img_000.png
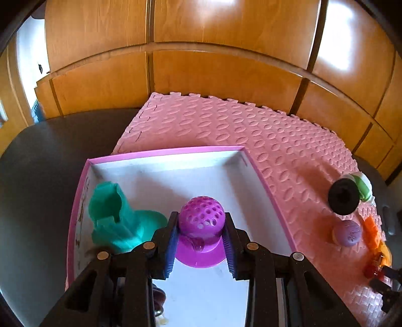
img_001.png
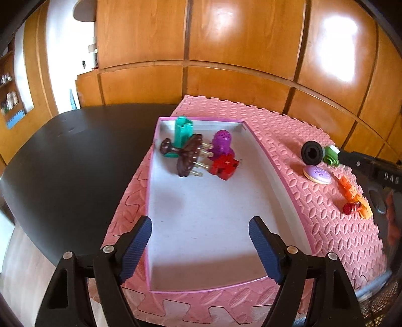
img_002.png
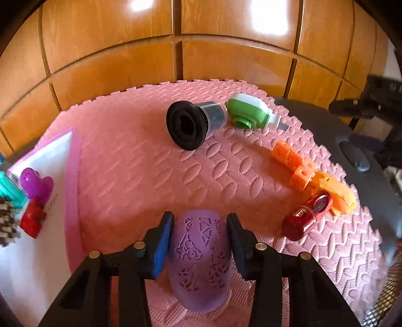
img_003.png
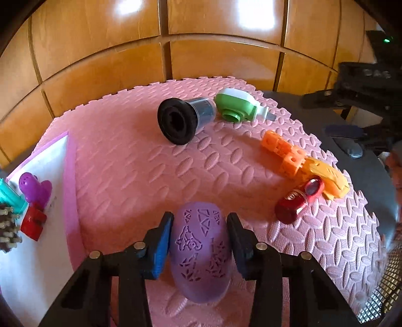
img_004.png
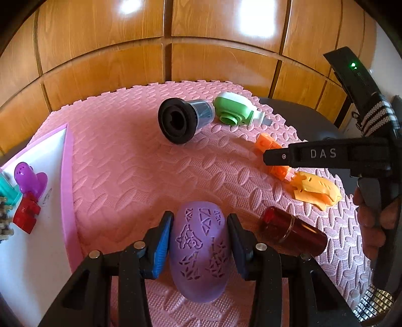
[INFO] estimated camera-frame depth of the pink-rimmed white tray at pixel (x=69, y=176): 13.2 centimetres
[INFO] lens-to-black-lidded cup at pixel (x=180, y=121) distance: 17.5 centimetres
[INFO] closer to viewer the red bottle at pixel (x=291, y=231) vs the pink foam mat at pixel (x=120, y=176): the red bottle
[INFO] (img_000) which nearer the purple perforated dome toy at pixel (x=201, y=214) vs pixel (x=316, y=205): the purple perforated dome toy at pixel (x=201, y=214)
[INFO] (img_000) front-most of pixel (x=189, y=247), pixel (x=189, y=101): pixel (x=189, y=247)
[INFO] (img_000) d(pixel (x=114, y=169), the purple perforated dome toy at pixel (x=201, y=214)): 11.8 centimetres
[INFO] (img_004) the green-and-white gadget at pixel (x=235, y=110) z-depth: 19.8 centimetres
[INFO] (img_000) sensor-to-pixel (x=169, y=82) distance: 31.4 centimetres
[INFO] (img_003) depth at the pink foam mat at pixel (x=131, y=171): 16.1 centimetres
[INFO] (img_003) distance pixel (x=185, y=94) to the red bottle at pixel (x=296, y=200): 28.3 centimetres
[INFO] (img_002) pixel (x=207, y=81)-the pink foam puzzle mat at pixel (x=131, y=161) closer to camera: the pink foam puzzle mat at pixel (x=131, y=161)
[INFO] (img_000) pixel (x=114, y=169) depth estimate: 15.6 centimetres
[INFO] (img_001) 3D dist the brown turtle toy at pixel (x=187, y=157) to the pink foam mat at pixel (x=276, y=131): 30.6 centimetres
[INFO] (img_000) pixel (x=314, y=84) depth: 26.3 centimetres
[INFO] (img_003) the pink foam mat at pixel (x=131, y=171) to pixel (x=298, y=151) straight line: 19.9 centimetres
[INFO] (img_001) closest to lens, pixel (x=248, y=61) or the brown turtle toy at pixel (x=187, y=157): the brown turtle toy at pixel (x=187, y=157)
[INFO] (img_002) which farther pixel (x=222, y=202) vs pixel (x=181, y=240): pixel (x=222, y=202)
